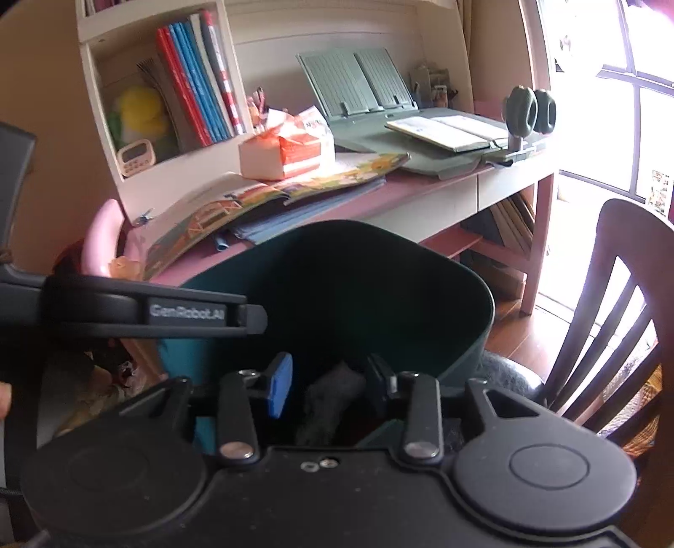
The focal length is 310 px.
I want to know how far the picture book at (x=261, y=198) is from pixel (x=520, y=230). It's about 1.057 metres.
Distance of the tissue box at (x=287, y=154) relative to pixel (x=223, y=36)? They're about 0.367 metres apart.
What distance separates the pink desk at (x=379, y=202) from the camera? Depth: 0.379 metres.
